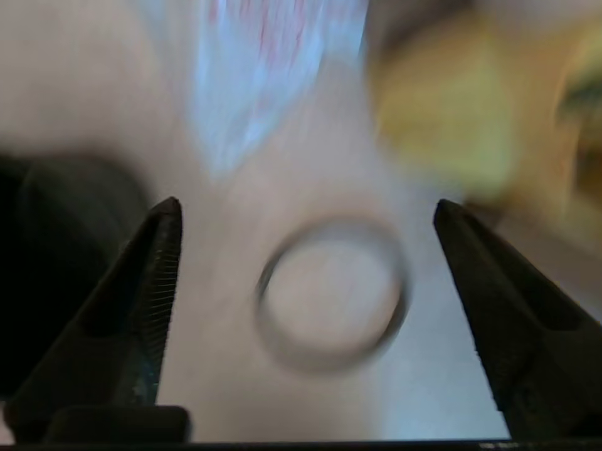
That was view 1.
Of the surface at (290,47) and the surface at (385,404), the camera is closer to the surface at (290,47).
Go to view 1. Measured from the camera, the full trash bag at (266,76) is 0.569 m away.
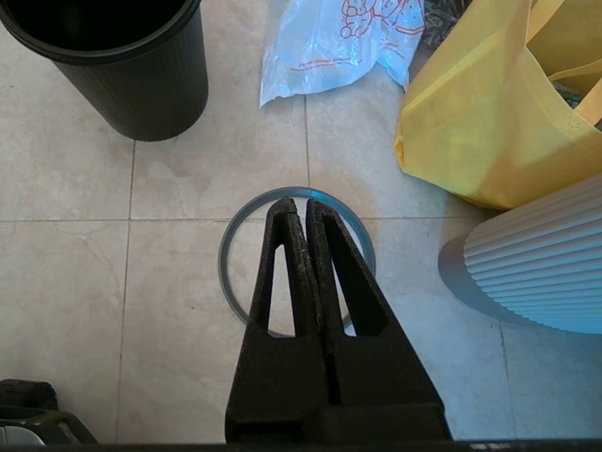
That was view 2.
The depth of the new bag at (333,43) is 0.675 m.
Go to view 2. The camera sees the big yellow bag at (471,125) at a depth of 0.570 m.
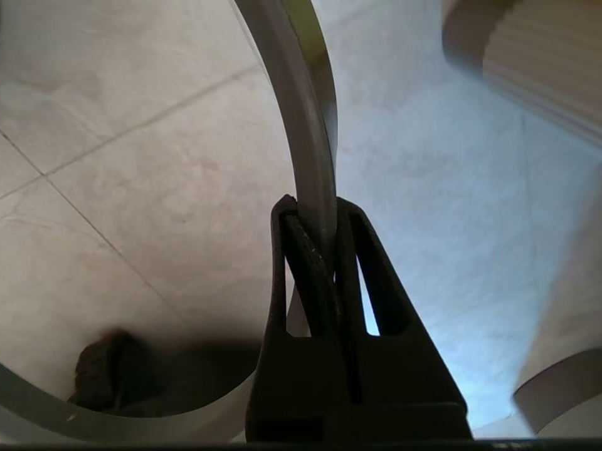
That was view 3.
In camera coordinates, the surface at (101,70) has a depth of 0.439 m.
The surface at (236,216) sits 0.581 m from the camera.
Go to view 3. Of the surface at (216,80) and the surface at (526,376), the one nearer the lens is the surface at (216,80).
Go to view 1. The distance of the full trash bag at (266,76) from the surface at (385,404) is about 0.602 m.
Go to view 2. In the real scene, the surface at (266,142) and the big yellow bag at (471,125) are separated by 0.328 m, point to point.
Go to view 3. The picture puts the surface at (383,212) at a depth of 0.631 m.
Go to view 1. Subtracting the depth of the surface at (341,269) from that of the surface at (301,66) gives -0.086 m.
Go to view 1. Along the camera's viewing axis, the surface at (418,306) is 0.705 m out.
